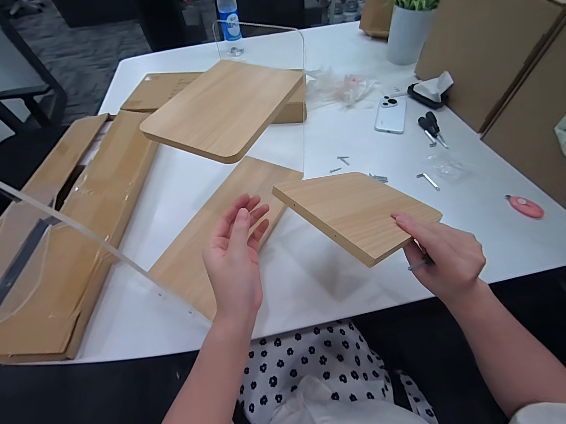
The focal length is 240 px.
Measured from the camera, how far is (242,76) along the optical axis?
14.80 inches

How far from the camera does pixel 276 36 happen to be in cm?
101.9

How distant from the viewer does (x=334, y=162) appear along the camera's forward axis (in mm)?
606

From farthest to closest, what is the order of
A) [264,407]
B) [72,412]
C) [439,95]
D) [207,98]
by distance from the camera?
[72,412] > [439,95] > [264,407] > [207,98]

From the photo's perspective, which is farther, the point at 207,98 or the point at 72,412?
the point at 72,412

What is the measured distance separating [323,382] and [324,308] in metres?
0.176

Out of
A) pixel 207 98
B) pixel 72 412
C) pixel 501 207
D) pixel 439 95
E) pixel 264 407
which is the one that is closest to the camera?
pixel 207 98

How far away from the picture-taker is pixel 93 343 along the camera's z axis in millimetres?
396

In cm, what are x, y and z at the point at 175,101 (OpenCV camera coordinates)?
(-15.7, -16.1, 35.4)

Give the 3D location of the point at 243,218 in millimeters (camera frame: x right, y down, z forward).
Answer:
(-44, 8, 272)

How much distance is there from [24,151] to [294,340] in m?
2.137

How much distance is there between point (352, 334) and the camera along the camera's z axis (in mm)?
572

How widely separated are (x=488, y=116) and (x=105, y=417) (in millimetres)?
1674

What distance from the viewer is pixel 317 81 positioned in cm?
76.7

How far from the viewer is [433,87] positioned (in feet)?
2.370

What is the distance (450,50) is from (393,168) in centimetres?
41.4

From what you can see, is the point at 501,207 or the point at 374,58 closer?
the point at 501,207

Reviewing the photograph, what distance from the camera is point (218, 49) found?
3.293ft

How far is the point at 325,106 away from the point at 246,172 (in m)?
0.370

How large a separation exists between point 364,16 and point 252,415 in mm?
1388

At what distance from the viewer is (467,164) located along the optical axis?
0.576m

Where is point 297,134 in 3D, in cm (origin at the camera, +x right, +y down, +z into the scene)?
(4.0, -21.7, 67.9)

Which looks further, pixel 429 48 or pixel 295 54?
pixel 295 54
